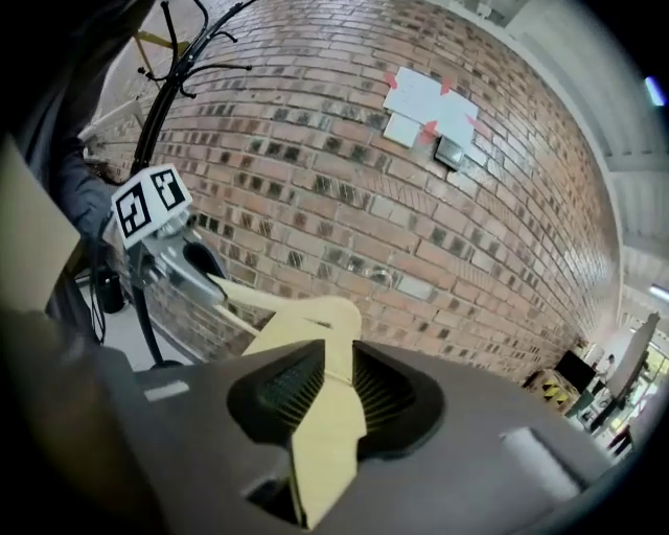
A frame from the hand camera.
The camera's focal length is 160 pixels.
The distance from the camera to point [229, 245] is four hundred eighty-nine millimetres.
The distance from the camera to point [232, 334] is six hundred millimetres.
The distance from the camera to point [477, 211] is three hundred eighty-three millimetres.
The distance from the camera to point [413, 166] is three hundred seventy-five millimetres.
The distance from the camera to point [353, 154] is three hundred eighty-four millimetres.
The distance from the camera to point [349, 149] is three hundred eighty-one millimetres.
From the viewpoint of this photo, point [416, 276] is four hundred fifty-four millimetres away.
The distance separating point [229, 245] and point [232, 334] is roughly four hundred eight millimetres.
